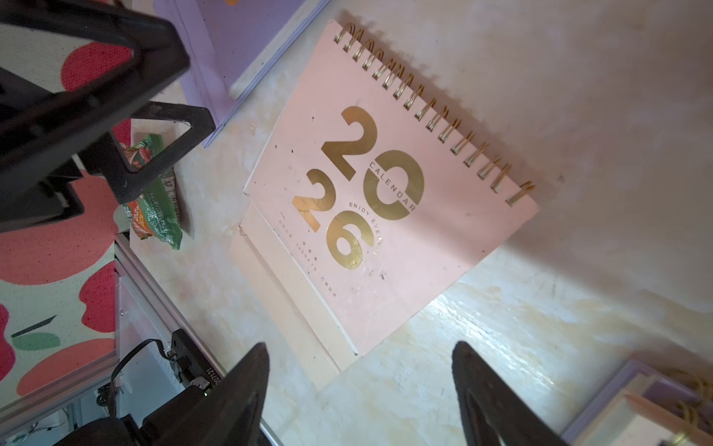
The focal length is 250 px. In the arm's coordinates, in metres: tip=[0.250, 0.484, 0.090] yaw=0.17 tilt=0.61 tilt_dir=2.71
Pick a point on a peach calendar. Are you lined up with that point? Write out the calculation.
Peach calendar: at (385, 193)
Going straight down, the gripper lands at: (416, 289)
Offset right in the picture ≈ -0.021 m
Offset up in the picture ≈ 0.055 m
Picture right, in the arm's axes = (cos(yaw), sin(yaw)) = (cos(0.17), sin(0.17)) = (0.986, 0.169)
Picture up, in the arm's axes = (-sin(yaw), cos(yaw)) = (-0.169, 0.986)
Move = offset right × picture right + offset up × picture up = -0.021 × (0.986, 0.169) + 0.055 × (-0.169, 0.986) = (-0.030, 0.051) m
Target = tip + move = (0.250, 0.484) + (-0.030, 0.051) = (0.220, 0.535) m
Length of the move = √((-0.030)² + 0.051²) = 0.059 m
Lined up (within 0.02 m)? 0.059 ≥ 0.02, so no
